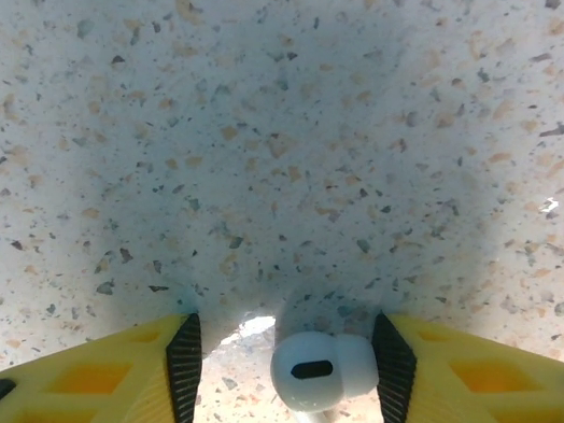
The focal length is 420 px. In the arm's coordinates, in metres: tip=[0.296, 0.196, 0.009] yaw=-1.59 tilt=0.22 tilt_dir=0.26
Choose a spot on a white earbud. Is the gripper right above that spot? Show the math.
White earbud: at (322, 370)
Where the gripper would land: (287, 336)
Gap right in the picture ≈ 0.008 m
Gap up in the picture ≈ 0.000 m
Picture right, in the arm's axes = (cos(yaw), sin(yaw)) = (cos(-1.59), sin(-1.59)) = (-0.019, -1.000)
Picture up, in the arm's axes = (-sin(yaw), cos(yaw)) = (1.000, -0.019)
Move = gap right * picture right + gap up * picture up = 0.008 * (-0.019, -1.000) + 0.000 * (1.000, -0.019) = (0.000, -0.008) m
Goal = tip + move = (0.296, 0.196) + (0.000, -0.008) = (0.296, 0.188) m
Distance to move = sqrt(0.000^2 + (-0.008)^2) = 0.008 m
Lined up (within 0.02 m)? 0.008 < 0.02, so yes
